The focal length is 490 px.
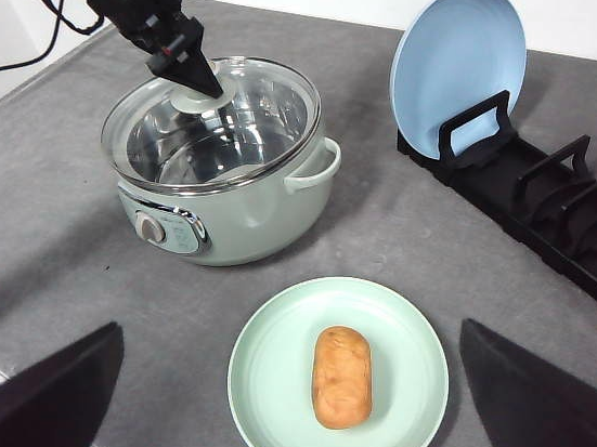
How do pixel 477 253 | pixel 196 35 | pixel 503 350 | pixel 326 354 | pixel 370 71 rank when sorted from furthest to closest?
pixel 370 71
pixel 477 253
pixel 196 35
pixel 326 354
pixel 503 350

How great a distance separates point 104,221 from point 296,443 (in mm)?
389

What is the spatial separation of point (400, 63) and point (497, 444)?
50.1 centimetres

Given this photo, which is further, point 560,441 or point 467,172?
point 467,172

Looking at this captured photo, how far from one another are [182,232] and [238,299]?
0.334 ft

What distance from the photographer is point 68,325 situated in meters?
0.549

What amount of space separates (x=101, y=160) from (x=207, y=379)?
1.342 ft

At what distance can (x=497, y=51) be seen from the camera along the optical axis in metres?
0.606

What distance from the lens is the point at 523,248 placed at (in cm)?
54.1

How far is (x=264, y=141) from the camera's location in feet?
2.055

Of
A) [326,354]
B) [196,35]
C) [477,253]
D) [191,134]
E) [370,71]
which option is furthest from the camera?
[370,71]

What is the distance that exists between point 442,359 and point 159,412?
270mm

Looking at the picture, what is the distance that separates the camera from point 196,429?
0.455m

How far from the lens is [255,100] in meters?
0.606

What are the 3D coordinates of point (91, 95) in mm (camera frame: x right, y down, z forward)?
(-364, -225, 859)

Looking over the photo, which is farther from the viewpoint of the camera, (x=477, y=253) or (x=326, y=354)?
(x=477, y=253)

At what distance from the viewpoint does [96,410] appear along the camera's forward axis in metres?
0.106

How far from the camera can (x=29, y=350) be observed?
534mm

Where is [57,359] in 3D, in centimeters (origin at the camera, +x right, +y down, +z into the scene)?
(-4.9, 2.8, 10.1)

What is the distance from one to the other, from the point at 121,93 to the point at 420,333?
660 millimetres

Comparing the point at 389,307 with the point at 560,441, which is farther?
the point at 389,307

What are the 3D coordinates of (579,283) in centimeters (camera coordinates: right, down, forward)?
(28.1, 6.0, 49.8)

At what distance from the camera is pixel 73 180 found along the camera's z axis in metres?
0.713
